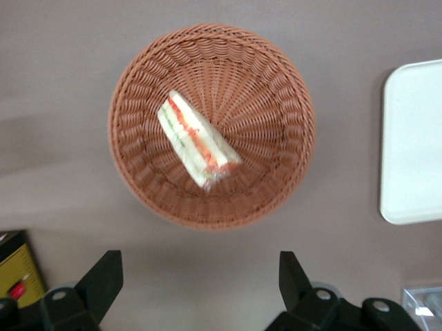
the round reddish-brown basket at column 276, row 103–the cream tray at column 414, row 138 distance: 0.237 m
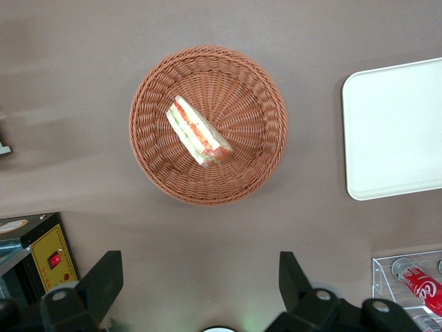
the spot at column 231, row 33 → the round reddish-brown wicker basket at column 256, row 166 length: 0.257 m
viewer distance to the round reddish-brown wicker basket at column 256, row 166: 0.537 m
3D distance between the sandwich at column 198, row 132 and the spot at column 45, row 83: 0.336 m
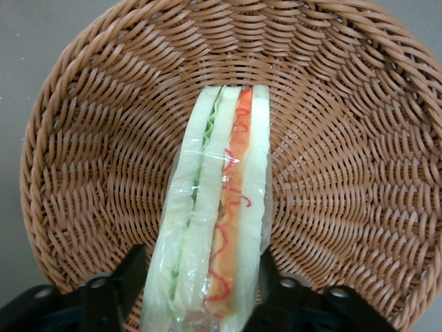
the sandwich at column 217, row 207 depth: 0.134 m
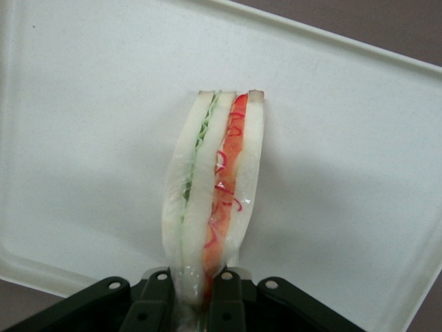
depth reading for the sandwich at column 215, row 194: 0.131 m
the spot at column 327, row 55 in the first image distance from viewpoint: 0.398 m
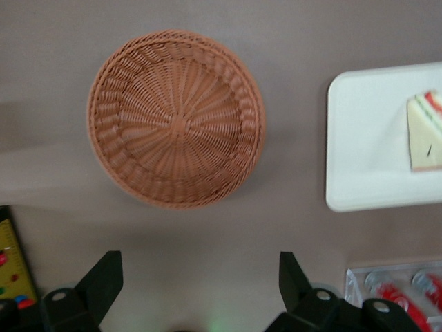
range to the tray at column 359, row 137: 0.505 m
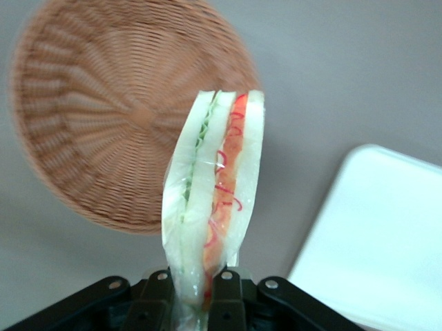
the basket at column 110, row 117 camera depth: 0.352 m
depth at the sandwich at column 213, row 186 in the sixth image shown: 0.141 m
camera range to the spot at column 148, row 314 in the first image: 0.546 m
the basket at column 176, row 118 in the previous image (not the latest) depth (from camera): 0.481 m
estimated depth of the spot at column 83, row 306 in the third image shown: 0.098 m
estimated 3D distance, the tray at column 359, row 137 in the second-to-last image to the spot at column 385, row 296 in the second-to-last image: 0.330 m
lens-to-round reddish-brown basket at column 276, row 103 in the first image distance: 0.407 m
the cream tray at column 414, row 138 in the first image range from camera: 0.431 m
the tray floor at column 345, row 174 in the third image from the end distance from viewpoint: 0.207 m
